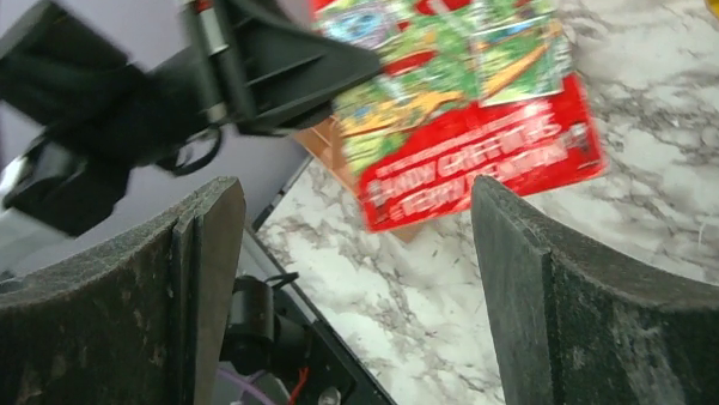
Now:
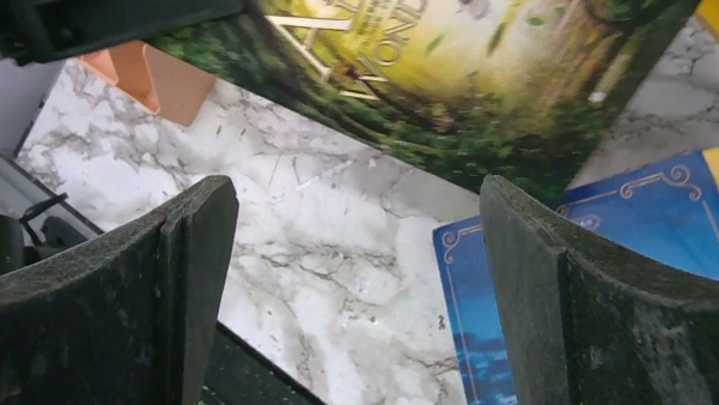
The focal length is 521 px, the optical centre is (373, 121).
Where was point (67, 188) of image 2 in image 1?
[297, 268]
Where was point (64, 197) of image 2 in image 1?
[294, 276]
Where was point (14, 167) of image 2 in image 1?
[254, 239]
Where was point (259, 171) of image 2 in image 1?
[466, 299]
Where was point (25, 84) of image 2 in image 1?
[273, 173]
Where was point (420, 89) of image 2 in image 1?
hidden
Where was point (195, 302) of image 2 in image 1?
on the gripper
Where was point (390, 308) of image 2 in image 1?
out of view
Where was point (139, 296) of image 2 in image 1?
on the gripper
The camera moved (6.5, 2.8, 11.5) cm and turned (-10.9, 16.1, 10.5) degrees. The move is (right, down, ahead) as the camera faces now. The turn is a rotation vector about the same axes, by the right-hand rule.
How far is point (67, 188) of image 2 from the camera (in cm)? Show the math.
Match in image 1: (297, 268)
Lens distortion: small
Without the rotation = (297, 268) rotated by (10.9, -16.1, -10.5) degrees = (165, 198)
Disparity in x = 165 − 67 = 98 px
Pixels from centre = 165 − 373 = -208 px
Depth = (focal length × move right − pixels from centre × move ahead) ÷ disparity = (521 × 6.5 − (-208) × 11.5) ÷ 98 = (3386.5 − (-2392)) ÷ 98 = 5778.5 ÷ 98 = 59.0 cm
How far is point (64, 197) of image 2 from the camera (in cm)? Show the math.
Match in image 1: (294, 276)
Lens distortion: small
Without the rotation = (294, 276) rotated by (10.9, -16.1, -10.5) degrees = (163, 206)
Disparity in x = 163 − 64 = 99 px
Pixels from centre = 163 − 373 = -210 px
Depth = (focal length × move right − pixels from centre × move ahead) ÷ disparity = (521 × 6.5 − (-210) × 11.5) ÷ 99 = (3386.5 − (-2415)) ÷ 99 = 5801.5 ÷ 99 = 58.6 cm
